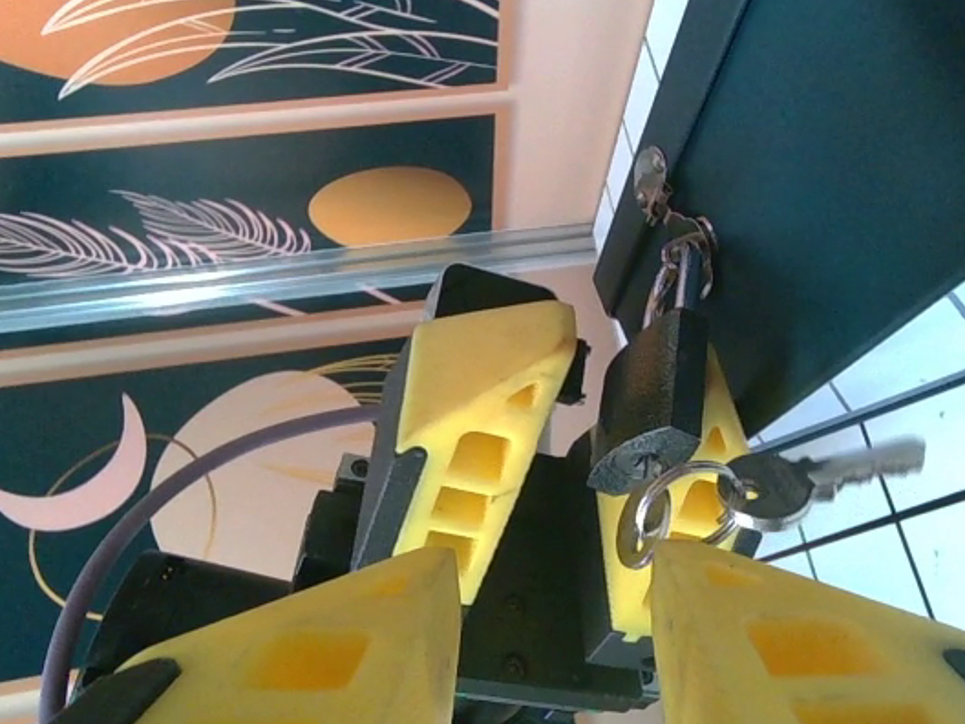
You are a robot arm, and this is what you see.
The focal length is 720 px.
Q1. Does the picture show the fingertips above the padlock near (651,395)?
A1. no

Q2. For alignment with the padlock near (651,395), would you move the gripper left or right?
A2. right

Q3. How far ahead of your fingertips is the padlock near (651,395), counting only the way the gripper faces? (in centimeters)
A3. 4.3 centimeters

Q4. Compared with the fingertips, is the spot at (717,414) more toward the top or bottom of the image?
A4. top

